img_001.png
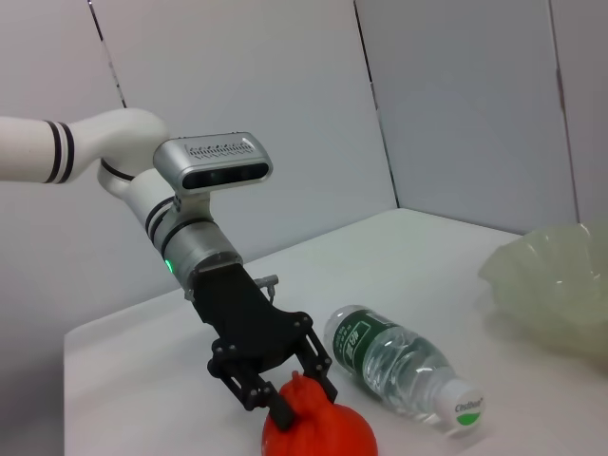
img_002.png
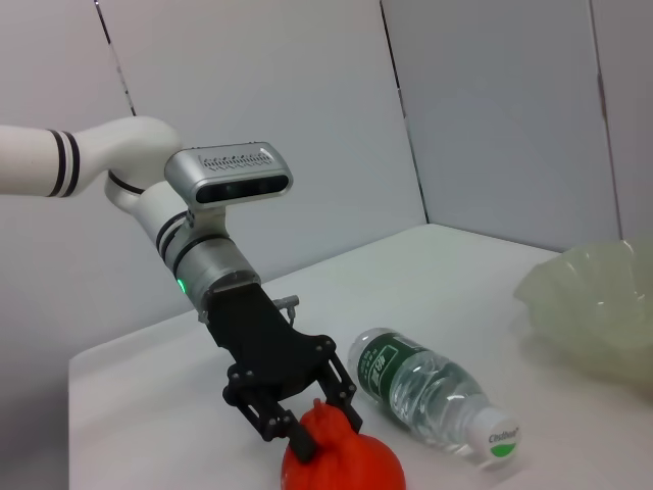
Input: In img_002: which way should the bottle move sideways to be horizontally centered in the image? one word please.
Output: left
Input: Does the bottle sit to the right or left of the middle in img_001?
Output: right
